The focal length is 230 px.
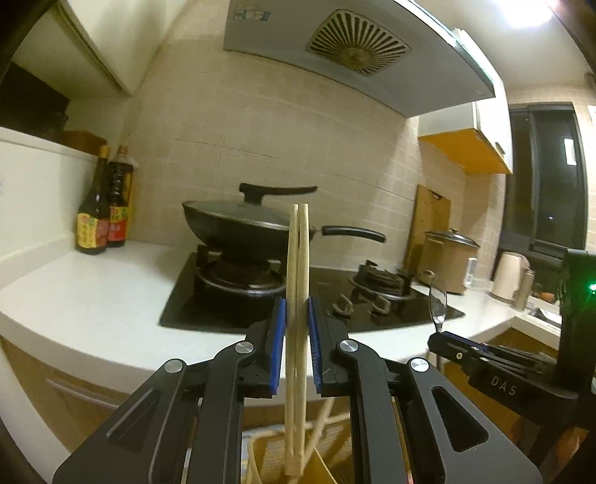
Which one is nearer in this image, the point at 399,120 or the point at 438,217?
the point at 399,120

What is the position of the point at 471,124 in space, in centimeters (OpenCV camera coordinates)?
(72.0, -50.8, 64.3)

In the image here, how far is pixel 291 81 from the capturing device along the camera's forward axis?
706mm

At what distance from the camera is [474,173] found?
1079mm

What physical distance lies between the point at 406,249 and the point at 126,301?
3.643 feet

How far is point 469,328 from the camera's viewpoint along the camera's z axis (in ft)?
1.396

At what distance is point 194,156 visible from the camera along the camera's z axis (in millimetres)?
664

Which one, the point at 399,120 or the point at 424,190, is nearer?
the point at 399,120

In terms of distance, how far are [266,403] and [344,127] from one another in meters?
0.915

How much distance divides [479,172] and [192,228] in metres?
1.530

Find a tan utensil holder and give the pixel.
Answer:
(268, 454)

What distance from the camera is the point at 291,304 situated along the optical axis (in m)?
0.127

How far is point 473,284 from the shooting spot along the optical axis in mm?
1036

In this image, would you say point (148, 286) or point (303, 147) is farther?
point (303, 147)

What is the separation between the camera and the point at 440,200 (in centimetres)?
105.2

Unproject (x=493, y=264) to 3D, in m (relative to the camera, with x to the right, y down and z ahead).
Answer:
(1.305, 0.118, 1.109)

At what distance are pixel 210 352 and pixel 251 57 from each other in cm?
93.6

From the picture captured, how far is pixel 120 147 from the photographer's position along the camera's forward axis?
1.545ft
